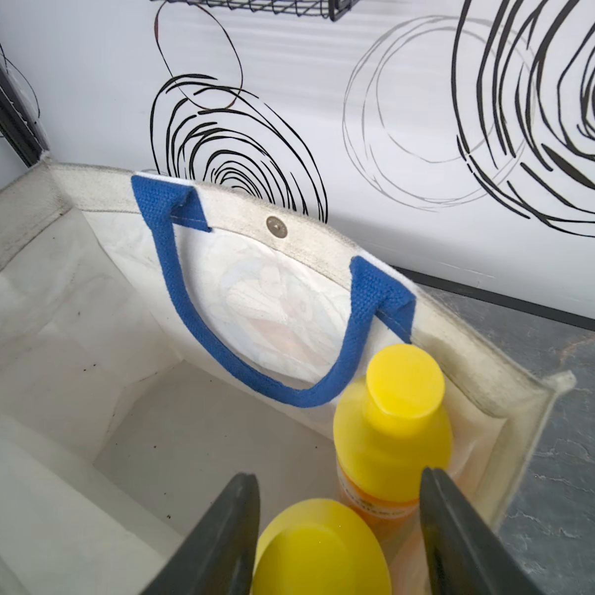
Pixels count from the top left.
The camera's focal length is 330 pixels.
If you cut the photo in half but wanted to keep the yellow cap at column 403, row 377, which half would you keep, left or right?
right

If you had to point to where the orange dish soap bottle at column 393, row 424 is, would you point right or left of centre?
right

